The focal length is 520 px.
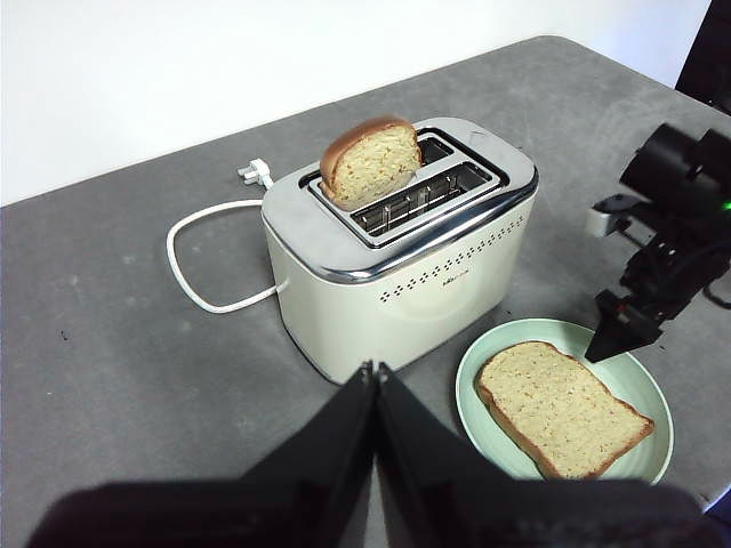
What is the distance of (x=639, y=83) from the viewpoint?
97.9cm

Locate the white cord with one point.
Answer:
(176, 266)

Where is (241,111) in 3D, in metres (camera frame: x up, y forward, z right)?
(0.266, 0.845, -0.215)

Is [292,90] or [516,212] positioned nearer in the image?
[516,212]

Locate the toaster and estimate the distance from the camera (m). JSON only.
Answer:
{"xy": [400, 251], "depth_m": 0.409}

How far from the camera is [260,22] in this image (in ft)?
2.52

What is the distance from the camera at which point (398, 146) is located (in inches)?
18.61

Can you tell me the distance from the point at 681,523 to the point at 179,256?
0.67 metres

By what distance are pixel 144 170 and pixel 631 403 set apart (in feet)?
2.35

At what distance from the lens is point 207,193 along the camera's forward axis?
0.75 meters

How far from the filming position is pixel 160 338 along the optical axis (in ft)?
1.89

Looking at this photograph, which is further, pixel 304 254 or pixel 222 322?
pixel 222 322

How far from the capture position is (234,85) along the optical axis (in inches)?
31.83

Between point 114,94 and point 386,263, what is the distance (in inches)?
21.18

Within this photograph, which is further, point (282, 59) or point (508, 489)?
point (282, 59)

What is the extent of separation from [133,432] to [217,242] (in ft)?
0.87

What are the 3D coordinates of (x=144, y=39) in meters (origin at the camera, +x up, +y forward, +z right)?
(0.313, 0.692, -0.305)

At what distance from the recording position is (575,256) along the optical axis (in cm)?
66.4

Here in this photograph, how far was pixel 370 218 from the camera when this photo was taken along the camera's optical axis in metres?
0.44
